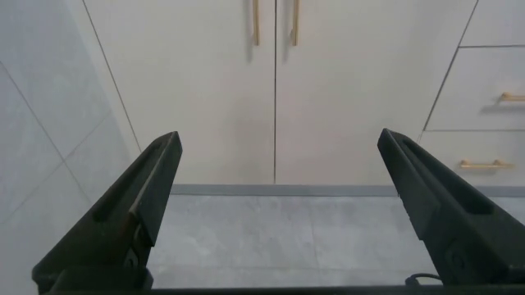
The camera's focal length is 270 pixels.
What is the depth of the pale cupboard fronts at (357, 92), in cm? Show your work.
Physical span ≈ 39.6 cm
Endpoints: (277, 92), (437, 92)
Span in the image = 437 − 277 = 160 px
Distance from the camera = focal length × physical span ÷ span in the image = 270 × 39.6 ÷ 160 = 66.8 cm
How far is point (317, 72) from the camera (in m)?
0.633
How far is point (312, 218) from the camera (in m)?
0.902
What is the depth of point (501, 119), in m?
0.690
